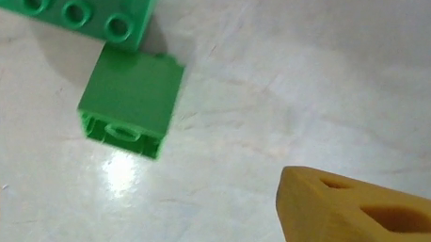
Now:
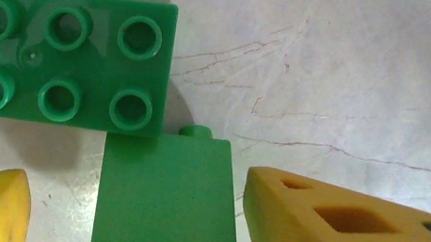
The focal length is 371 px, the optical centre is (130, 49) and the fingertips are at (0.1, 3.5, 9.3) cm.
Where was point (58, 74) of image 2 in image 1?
out of view
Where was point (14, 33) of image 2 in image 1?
out of view
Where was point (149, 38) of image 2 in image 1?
out of view
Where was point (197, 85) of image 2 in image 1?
[174, 27]
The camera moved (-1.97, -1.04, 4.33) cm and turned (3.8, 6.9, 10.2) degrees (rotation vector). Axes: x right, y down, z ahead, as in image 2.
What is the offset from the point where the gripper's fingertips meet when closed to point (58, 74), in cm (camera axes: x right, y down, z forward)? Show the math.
Same point in image 1: out of view, so can't triangulate
Estimated depth: about 8.3 cm
Right of the camera = (x - centre x) * depth / focal length = (58 - 130) * 8.3 / 371 = -1.6 cm
Down from the camera = (y - centre y) * depth / focal length = (74 - 49) * 8.3 / 371 = 0.6 cm
From the fingertips = (right, down, depth) - fingertips = (-1.6, 0.6, 8.3) - (0.1, 3.5, 9.3) = (-1.7, -2.9, -1.0) cm
Between the fingers? no
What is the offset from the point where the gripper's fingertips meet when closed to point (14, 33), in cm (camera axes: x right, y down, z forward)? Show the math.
Same point in image 1: out of view, so can't triangulate
Estimated depth: about 8.2 cm
Right of the camera = (x - centre x) * depth / focal length = (14 - 130) * 8.2 / 371 = -2.6 cm
Down from the camera = (y - centre y) * depth / focal length = (33 - 49) * 8.2 / 371 = -0.4 cm
From the fingertips = (right, down, depth) - fingertips = (-2.6, -0.4, 8.2) - (0.1, 3.5, 9.3) = (-2.7, -3.9, -1.1) cm
Between the fingers? no
